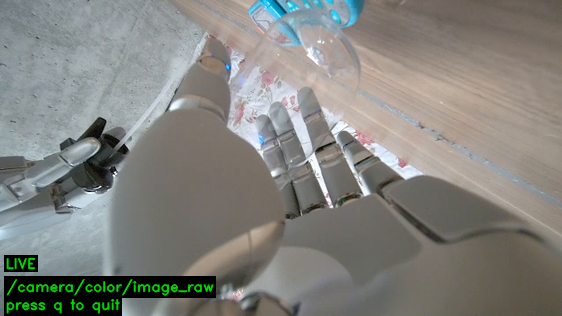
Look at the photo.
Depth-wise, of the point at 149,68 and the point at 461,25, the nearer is the point at 461,25.
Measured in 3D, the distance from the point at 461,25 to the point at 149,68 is 37.1 inches.
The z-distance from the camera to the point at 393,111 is 10.8 inches.
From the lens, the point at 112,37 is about 25.3 inches away.
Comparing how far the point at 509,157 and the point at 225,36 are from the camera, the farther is the point at 225,36.
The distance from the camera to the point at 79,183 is 8.5 inches.
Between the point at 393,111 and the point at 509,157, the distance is 4.7 inches.
